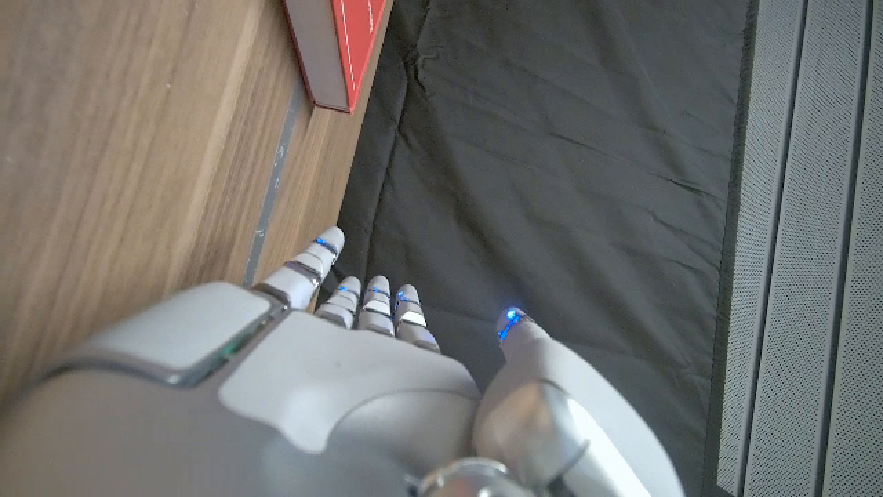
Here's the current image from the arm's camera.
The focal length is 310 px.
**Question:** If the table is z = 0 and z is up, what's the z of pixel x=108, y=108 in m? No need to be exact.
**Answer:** 0.00 m

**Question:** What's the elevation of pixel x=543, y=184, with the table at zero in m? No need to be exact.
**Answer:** 0.35 m

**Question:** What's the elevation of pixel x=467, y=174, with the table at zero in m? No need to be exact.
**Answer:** 0.20 m

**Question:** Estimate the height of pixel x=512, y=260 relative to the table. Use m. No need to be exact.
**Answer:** 0.32 m

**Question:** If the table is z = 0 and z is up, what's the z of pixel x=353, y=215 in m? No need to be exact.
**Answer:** 0.02 m

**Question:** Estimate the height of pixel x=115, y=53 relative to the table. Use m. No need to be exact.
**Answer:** 0.00 m

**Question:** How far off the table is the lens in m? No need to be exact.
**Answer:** 0.11 m

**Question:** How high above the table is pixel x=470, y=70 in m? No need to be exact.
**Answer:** 0.16 m

